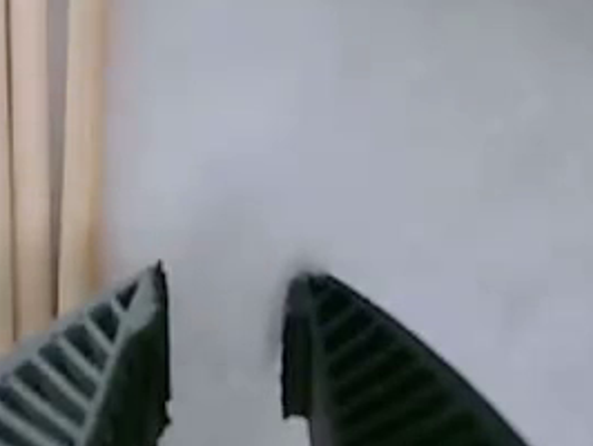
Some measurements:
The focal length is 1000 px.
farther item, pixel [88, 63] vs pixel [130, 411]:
pixel [88, 63]
